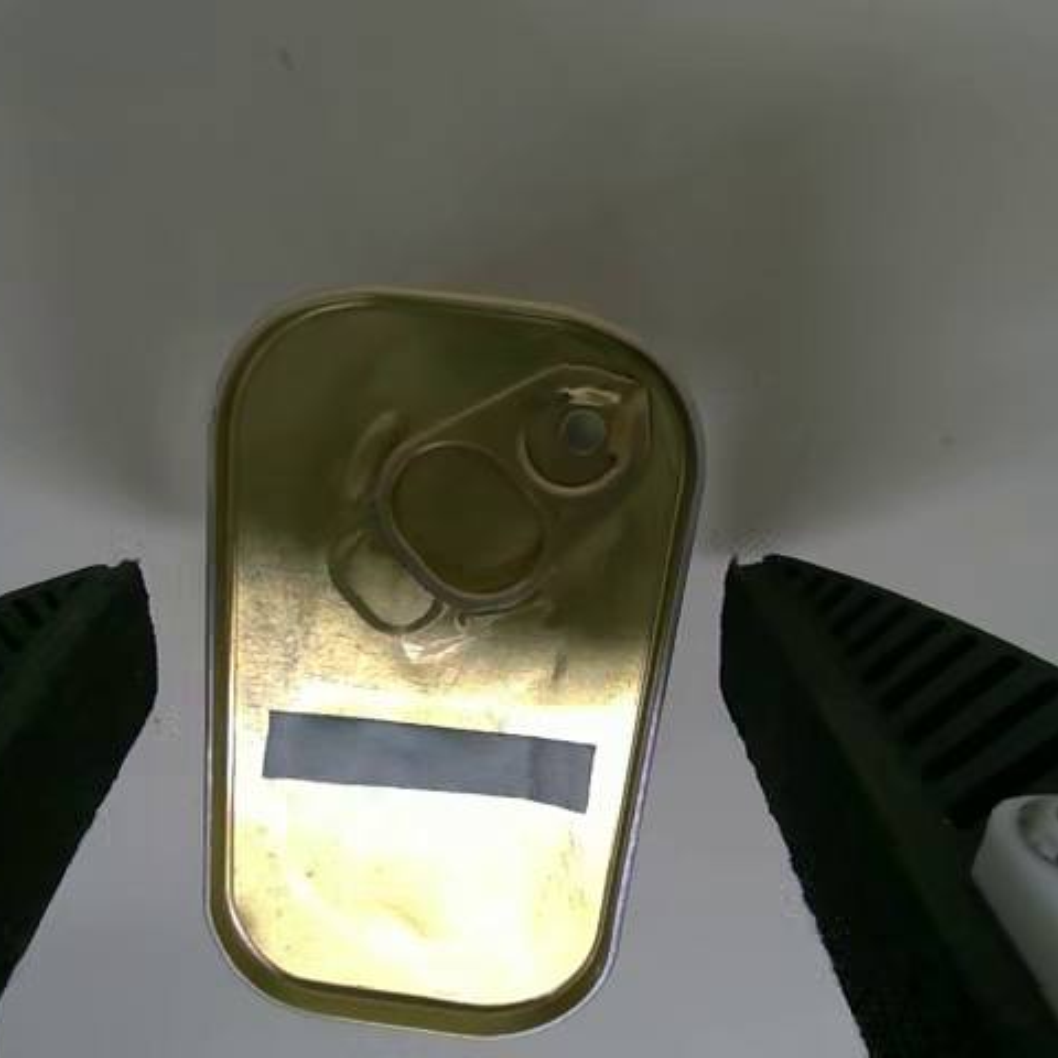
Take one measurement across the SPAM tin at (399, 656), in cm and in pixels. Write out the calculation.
Real size ≈ 5.8 cm
Edges: (208, 631), (663, 692)
Apparent size = √((663 - 208)² + (692 - 631)²) = 459 px
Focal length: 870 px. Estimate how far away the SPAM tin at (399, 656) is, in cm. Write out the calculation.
Depth = focal length · real size / apparent size = 870 · 5.8 / 459 = 11.0 cm
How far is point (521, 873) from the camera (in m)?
0.118
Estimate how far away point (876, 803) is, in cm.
7.2
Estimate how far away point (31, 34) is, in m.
0.133
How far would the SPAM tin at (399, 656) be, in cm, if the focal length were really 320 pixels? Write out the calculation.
Depth = focal length · real size / apparent size = 320 · 5.8 / 459 = 4.0 cm
